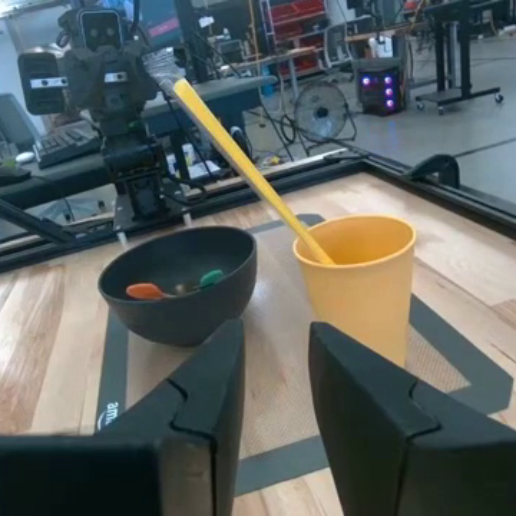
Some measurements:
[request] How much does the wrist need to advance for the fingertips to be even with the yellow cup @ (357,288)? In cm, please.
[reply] 16.6 centimeters
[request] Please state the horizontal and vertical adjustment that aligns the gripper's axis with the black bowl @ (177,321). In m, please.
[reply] 0.057 meters left and 0.120 meters down
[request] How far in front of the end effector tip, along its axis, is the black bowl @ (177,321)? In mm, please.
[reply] 236 millimeters
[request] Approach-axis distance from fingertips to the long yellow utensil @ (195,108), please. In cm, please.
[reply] 11.1 centimeters
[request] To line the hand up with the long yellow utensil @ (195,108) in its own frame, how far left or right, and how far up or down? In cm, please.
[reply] 2.7 centimeters left and 4.7 centimeters up
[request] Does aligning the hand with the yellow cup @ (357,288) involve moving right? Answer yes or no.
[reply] yes
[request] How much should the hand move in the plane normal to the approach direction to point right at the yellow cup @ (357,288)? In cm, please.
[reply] 6.4 centimeters right and 6.0 centimeters down
